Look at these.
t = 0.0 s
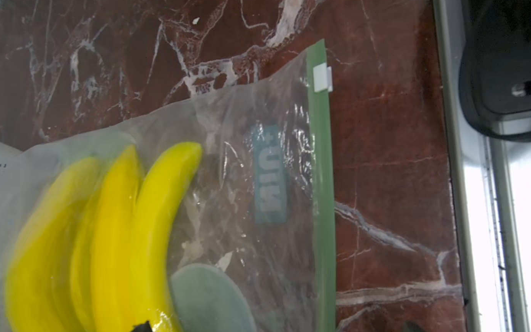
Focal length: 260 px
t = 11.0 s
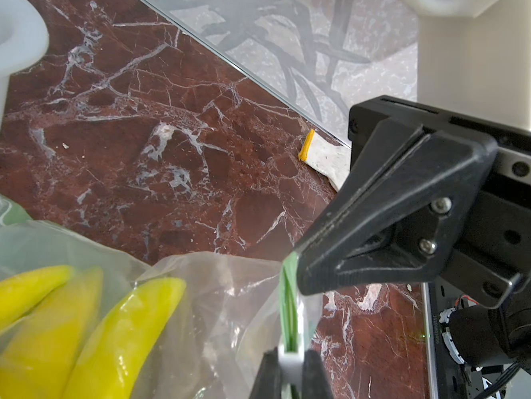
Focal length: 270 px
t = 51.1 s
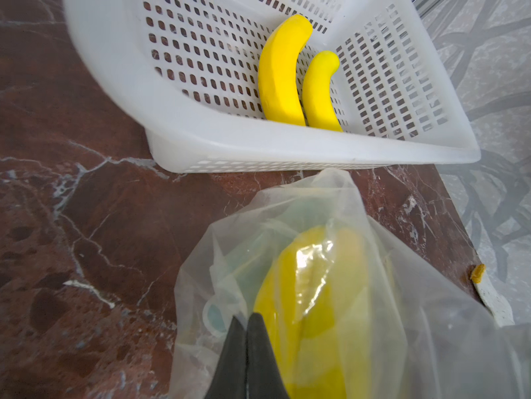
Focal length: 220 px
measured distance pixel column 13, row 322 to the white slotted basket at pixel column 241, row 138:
13.2 cm
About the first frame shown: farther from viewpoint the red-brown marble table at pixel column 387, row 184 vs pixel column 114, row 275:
pixel column 114, row 275
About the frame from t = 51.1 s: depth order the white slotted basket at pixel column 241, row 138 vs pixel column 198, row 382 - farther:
pixel column 198, row 382
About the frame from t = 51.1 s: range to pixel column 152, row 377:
11.9 cm
